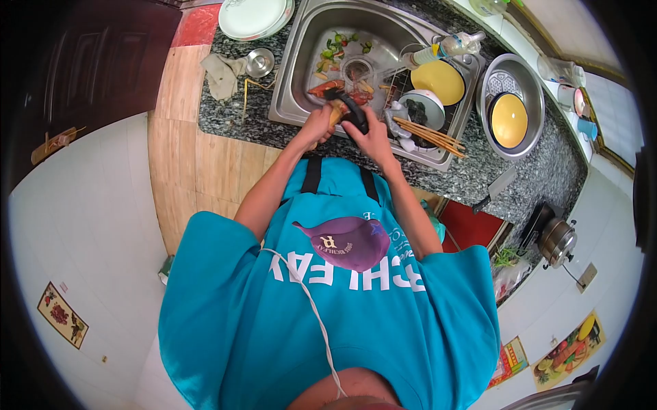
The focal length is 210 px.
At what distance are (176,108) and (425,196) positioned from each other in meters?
1.954

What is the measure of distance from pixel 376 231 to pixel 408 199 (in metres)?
0.159

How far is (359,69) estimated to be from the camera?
620 millimetres

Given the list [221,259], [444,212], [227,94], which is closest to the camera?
[221,259]

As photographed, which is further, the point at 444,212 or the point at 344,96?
the point at 444,212

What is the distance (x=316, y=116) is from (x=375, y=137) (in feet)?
0.459

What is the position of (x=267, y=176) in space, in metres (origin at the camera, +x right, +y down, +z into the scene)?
(-0.121, -0.047, 0.398)

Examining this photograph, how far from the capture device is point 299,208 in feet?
1.106

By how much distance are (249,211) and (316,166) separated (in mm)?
190

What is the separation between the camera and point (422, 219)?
395mm

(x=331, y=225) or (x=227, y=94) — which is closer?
(x=331, y=225)

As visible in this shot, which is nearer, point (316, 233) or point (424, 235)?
point (316, 233)

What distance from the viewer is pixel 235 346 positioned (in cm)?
14.8

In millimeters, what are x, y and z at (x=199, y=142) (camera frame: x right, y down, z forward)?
(-934, -417, 1254)

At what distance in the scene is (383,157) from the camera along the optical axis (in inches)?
17.04

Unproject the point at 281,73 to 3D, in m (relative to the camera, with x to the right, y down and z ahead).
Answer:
(-0.127, -0.335, 0.468)

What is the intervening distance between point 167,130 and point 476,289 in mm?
1807

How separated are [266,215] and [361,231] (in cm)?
19.2

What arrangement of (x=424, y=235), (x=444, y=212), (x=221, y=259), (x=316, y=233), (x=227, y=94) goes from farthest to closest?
(x=444, y=212) → (x=227, y=94) → (x=424, y=235) → (x=316, y=233) → (x=221, y=259)

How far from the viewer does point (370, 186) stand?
0.476m

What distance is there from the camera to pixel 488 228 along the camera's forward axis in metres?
0.922

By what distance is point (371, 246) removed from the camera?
282 mm

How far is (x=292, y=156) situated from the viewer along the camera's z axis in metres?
0.421
